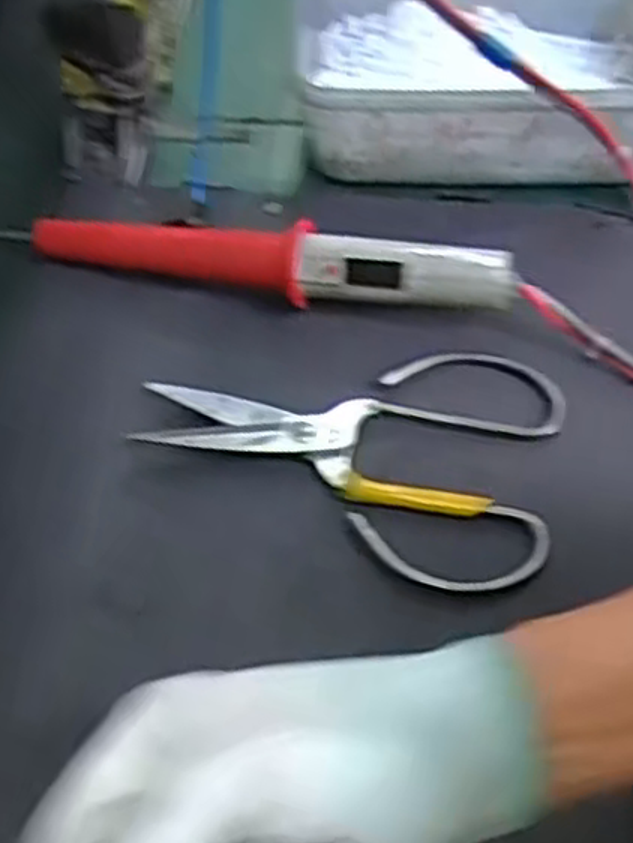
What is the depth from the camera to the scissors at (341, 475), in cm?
48.3
